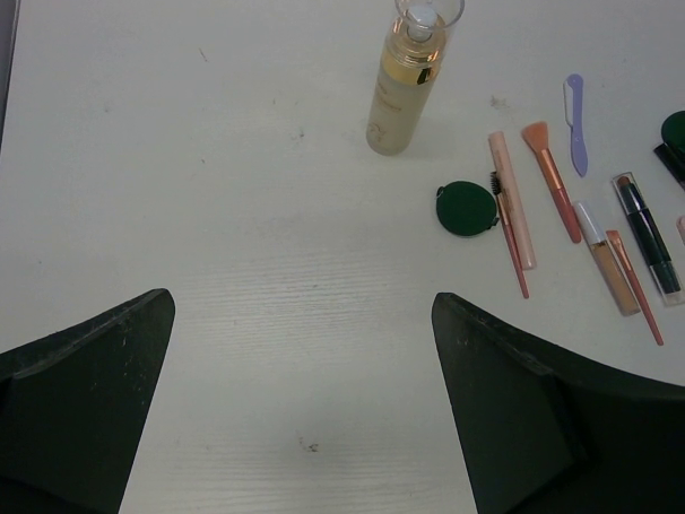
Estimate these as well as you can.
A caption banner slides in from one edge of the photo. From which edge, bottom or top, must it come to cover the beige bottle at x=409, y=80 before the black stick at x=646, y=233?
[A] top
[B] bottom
[A]
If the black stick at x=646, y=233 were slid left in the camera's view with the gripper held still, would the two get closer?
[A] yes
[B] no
[A]
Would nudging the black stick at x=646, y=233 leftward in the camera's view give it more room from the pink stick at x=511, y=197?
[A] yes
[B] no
[B]
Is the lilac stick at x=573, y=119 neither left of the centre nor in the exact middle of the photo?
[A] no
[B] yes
[B]
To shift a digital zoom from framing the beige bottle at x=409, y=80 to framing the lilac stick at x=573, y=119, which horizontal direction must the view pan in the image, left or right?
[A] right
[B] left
[A]
